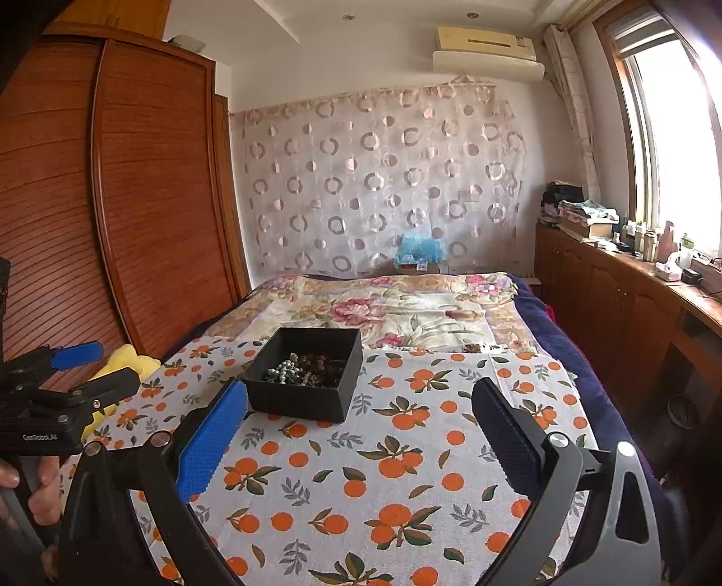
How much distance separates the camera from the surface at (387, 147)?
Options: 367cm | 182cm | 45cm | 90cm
182cm
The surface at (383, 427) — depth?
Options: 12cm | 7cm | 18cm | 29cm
29cm
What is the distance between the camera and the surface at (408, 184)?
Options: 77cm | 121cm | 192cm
192cm
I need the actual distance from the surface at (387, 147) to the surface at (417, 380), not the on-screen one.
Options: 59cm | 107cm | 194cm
194cm
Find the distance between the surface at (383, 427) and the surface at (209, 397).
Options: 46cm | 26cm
26cm
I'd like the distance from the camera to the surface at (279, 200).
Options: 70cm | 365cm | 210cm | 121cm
210cm
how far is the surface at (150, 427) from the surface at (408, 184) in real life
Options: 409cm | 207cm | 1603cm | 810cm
207cm
